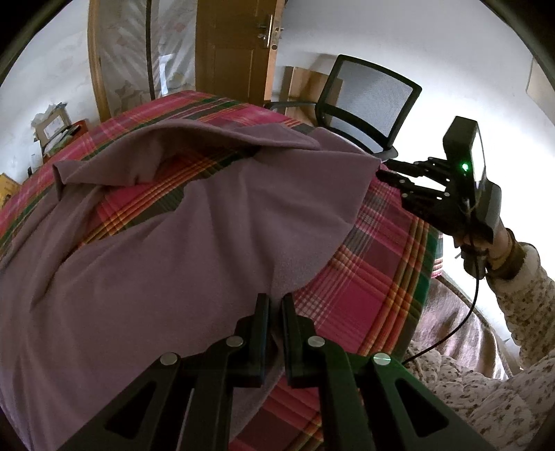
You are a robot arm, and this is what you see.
Distance of pixel [177, 274] from the lens? Answer: Looking through the camera, pixel [177, 274] is about 16.2 cm away.
Camera distance of pixel [166, 260]? Answer: The picture puts pixel [166, 260] at a depth of 16.7 cm.
Tell me the distance from the viewpoint to pixel [236, 227]. Answer: Pixel [236, 227] sits 18.9 cm from the camera.
Pixel [288, 75] and pixel [131, 107]: which of them is farther from the lens? Answer: Between pixel [288, 75] and pixel [131, 107], the more distant from the lens is pixel [131, 107].
Checking: how far is pixel [353, 309] from pixel [131, 107]? Answer: The distance separating pixel [353, 309] and pixel [131, 107] is roughly 188.6 cm.
Pixel [292, 241] is less than 10 cm from camera, true? Answer: nope
What's the straight distance from pixel [236, 227] over to pixel [288, 75]? Answer: Measured point to point, pixel [236, 227] and pixel [288, 75] are 124.9 cm apart.
